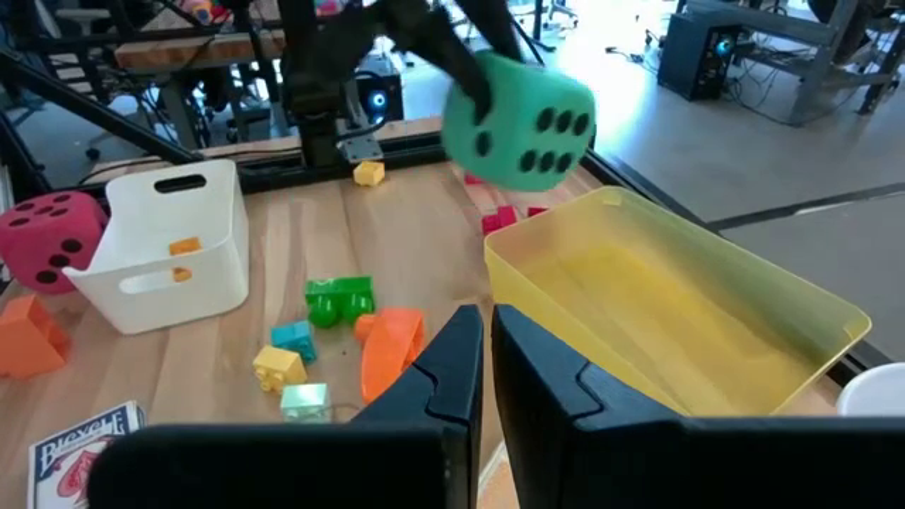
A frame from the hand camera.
Measured sideways from the fingers, the position of the yellow tray near (x=711, y=330) is 228 mm to the right.
Relative to the end effector, the teal die near (x=523, y=147) falls on the right.
